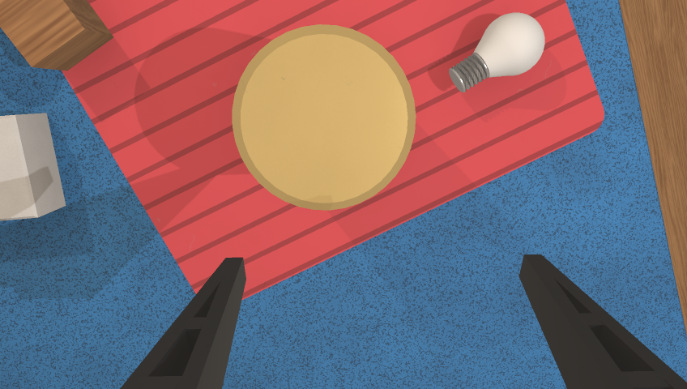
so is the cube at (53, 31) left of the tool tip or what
yes
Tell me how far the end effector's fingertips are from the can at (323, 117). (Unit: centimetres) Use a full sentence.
The can at (323, 117) sits 8.3 centimetres from the gripper's fingertips.
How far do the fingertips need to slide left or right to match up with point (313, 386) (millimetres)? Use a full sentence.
The left/right displacement of point (313, 386) relative to the tool tip is 30 millimetres left.
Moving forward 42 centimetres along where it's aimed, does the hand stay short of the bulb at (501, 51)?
no
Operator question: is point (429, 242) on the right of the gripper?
yes
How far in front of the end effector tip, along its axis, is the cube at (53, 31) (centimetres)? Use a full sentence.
The forward offset of the cube at (53, 31) from the gripper's fingertips along the gripper's axis is 15.9 centimetres.
